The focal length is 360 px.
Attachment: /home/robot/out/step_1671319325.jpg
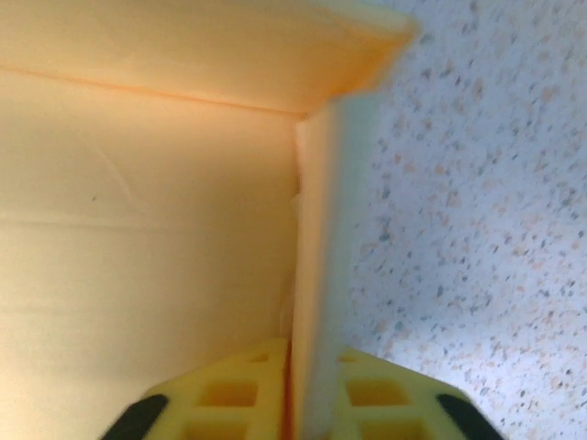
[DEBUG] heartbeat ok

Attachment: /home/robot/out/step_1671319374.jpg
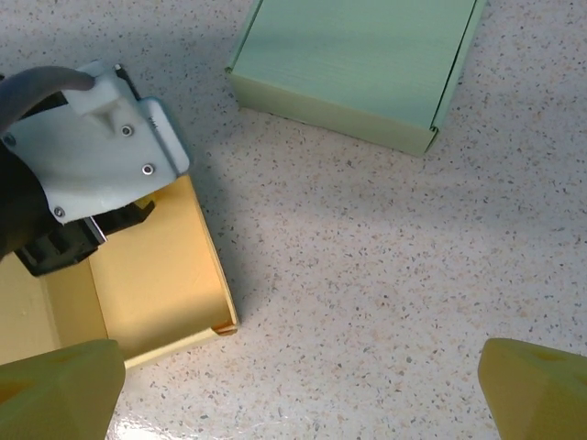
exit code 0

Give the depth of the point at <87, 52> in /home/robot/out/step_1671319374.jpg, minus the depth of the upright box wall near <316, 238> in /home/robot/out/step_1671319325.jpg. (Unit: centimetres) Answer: 23.0 cm.
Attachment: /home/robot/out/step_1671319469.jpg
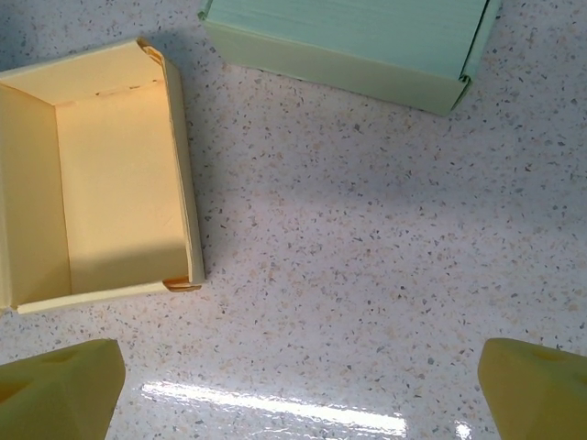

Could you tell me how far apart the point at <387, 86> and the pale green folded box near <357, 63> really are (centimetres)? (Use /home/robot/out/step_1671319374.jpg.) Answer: Approximately 2.6 cm.
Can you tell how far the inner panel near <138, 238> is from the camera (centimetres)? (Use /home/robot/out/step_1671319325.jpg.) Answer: Approximately 7.8 cm.
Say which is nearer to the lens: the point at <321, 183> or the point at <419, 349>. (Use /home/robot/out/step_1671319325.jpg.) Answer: The point at <321, 183>.
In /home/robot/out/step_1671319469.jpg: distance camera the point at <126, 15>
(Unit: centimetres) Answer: Approximately 25.4 cm.
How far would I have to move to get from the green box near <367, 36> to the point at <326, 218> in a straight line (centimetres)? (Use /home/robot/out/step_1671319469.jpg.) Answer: Approximately 10.1 cm.
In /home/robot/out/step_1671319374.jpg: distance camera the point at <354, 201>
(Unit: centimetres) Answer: Approximately 26.3 cm.
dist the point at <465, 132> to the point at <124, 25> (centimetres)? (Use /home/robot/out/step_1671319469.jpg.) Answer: Approximately 24.3 cm.
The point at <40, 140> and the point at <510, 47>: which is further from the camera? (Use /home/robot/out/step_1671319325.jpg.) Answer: The point at <510, 47>.
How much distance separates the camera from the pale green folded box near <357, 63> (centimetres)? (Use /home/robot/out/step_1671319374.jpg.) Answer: Approximately 23.5 cm.
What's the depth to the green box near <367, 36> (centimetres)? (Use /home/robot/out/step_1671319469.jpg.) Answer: Approximately 18.0 cm.
